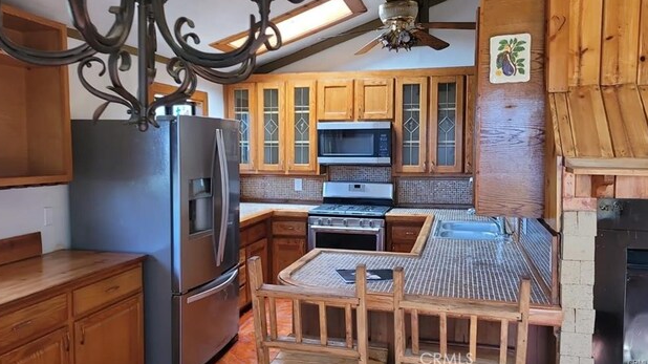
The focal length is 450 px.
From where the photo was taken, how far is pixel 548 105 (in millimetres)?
1680

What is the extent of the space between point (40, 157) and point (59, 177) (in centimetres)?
19

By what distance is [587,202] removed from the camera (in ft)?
5.10

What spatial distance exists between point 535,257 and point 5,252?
266 centimetres

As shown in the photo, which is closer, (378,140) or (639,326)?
(639,326)

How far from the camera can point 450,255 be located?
2.47m

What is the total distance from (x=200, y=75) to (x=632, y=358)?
1808mm

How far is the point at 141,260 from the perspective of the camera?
2.63 m

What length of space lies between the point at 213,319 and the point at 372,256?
1.23 m

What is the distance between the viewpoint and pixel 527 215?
1805mm

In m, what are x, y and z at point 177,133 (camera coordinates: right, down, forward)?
(-0.86, -0.28, 2.64)

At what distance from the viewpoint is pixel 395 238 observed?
4.13 meters

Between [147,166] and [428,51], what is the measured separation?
119 inches

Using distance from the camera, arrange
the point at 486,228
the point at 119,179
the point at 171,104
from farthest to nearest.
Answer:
the point at 486,228 → the point at 119,179 → the point at 171,104

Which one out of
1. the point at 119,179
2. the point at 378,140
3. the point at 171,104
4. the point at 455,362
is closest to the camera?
the point at 171,104

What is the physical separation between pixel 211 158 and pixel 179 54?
1.84 m

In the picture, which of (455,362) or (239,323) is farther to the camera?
(239,323)

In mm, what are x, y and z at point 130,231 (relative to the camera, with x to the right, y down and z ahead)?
(-1165, 297, 2720)

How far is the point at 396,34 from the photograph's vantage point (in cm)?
288

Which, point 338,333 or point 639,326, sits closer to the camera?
point 639,326

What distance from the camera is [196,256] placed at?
279 centimetres

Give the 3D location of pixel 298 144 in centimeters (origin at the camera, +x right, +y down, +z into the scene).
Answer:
(-26, -38, 459)

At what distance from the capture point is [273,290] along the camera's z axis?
5.27 ft
